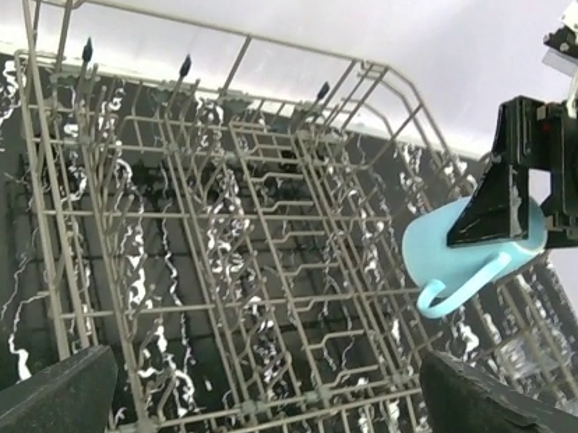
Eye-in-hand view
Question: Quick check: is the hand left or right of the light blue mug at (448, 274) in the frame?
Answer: left

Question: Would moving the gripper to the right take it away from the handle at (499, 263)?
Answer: No.

